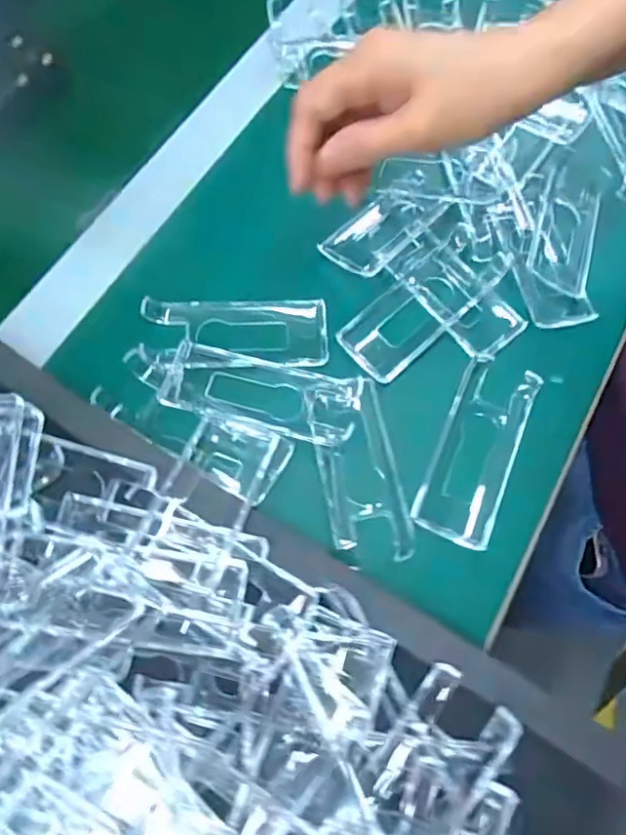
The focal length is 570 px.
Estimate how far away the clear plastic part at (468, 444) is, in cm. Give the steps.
Endpoints: (527, 371), (466, 549)
Physical size ≈ 10.7 cm
Size in the image = √((527 − 466)² + (549 − 371)²) = 188 px
Distance from the camera = focal length × physical size / size in the image = 570 × 10.7 / 188 = 32.4 cm
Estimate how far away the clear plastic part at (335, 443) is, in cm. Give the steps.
Endpoints: (357, 377), (397, 562)
Physical size ≈ 10.6 cm
Size in the image = √((397 − 357)² + (562 − 377)²) = 189 px
Distance from the camera = focal length × physical size / size in the image = 570 × 10.6 / 189 = 32.0 cm
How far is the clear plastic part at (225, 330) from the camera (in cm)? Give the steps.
Endpoints: (140, 315), (326, 319)
Physical size ≈ 11.3 cm
Size in the image = √((326 − 140)² + (319 − 315)²) = 186 px
Distance from the camera = focal length × physical size / size in the image = 570 × 11.3 / 186 = 34.6 cm
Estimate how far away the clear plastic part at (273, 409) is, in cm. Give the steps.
Endpoints: (164, 371), (362, 415)
Physical size ≈ 11.7 cm
Size in the image = √((362 − 164)² + (415 − 371)²) = 203 px
Distance from the camera = focal length × physical size / size in the image = 570 × 11.7 / 203 = 32.9 cm
